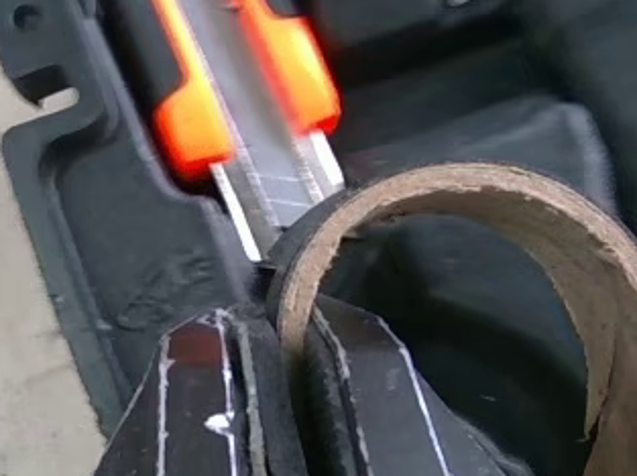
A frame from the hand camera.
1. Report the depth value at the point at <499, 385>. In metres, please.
0.115 m from the camera.
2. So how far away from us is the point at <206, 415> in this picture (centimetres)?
About 6.8 cm from the camera.
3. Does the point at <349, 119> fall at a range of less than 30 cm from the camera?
yes
